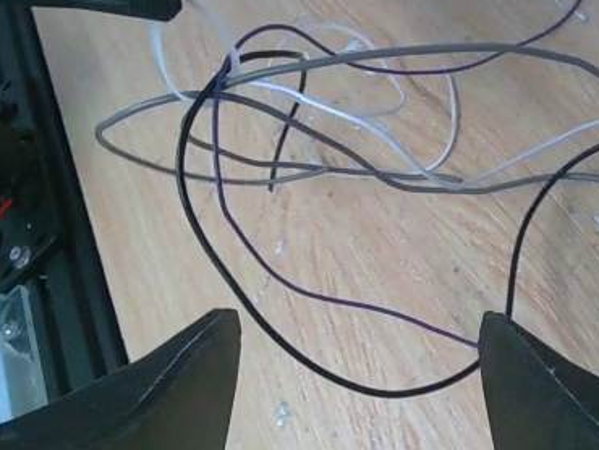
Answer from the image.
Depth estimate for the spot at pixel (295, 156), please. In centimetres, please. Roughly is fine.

36 centimetres.

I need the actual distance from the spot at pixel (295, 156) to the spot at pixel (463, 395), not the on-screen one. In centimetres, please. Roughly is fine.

17 centimetres.

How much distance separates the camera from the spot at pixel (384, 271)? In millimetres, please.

295 millimetres.

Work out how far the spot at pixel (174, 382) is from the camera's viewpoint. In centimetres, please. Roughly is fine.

10 centimetres.

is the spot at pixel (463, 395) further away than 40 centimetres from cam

No.

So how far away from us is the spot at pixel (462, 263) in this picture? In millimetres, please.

273 millimetres.

